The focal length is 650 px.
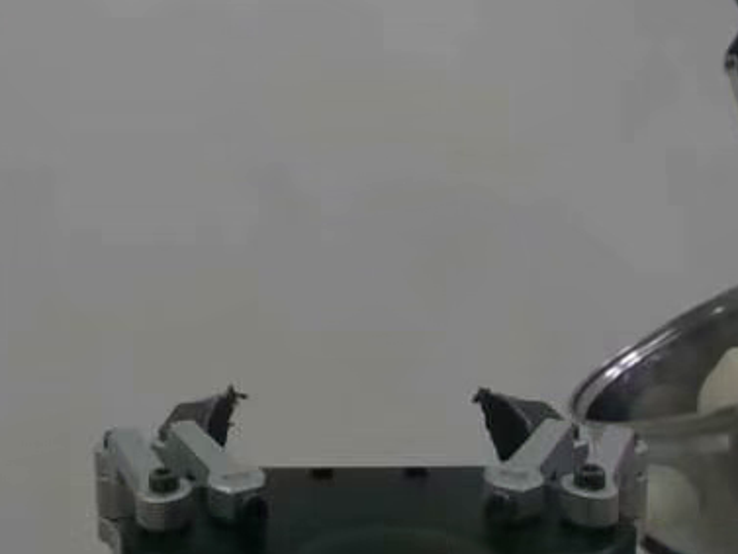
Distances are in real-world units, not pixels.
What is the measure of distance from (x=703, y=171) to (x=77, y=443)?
2.317 feet

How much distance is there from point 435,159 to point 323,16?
0.618 feet

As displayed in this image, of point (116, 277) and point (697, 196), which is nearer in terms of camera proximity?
point (116, 277)

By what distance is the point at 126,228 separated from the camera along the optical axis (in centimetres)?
59.6

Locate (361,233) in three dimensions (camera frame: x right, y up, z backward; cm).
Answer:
(-0.9, 4.3, -64.2)

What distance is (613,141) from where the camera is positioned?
0.72 metres

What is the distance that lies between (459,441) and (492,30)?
43.3cm

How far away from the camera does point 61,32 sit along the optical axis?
0.60 metres

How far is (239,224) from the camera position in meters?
0.62

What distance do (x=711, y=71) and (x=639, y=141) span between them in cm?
13.1

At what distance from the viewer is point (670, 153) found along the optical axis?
73.2 cm

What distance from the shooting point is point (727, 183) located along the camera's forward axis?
73.7cm

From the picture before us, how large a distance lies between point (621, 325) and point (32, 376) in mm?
582

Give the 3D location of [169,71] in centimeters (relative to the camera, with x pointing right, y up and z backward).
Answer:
(-19.8, 20.3, -62.1)

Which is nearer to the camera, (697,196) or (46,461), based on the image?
(46,461)

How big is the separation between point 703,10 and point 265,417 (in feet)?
2.21

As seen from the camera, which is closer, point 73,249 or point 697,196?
point 73,249

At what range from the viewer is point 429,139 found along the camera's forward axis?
671 mm

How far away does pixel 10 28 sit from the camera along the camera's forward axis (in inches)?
23.50

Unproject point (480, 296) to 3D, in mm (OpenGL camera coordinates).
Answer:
(111, -19, -665)

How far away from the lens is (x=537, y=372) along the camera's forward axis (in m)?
0.67
